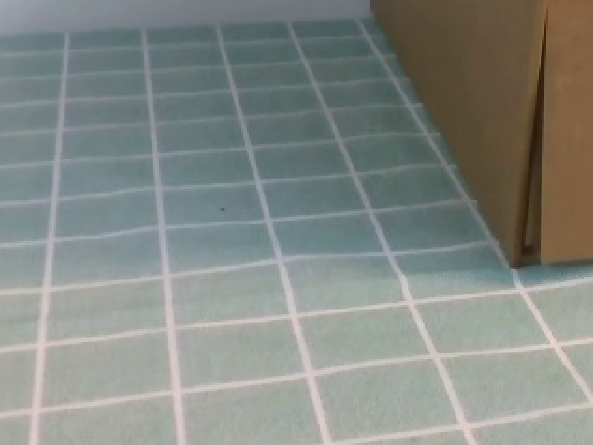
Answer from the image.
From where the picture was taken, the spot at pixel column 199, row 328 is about 45cm away.
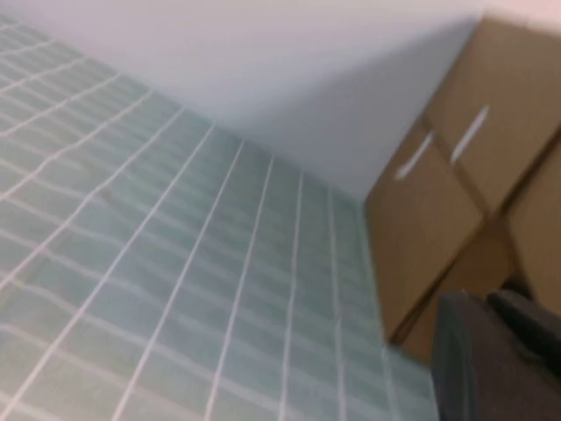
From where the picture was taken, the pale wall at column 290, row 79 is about 73cm away.
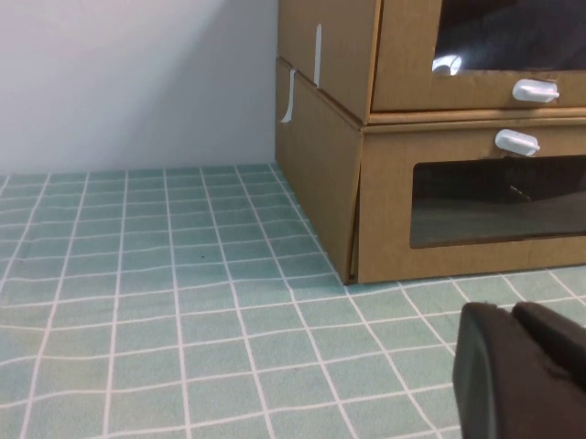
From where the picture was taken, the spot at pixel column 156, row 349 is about 40cm away.
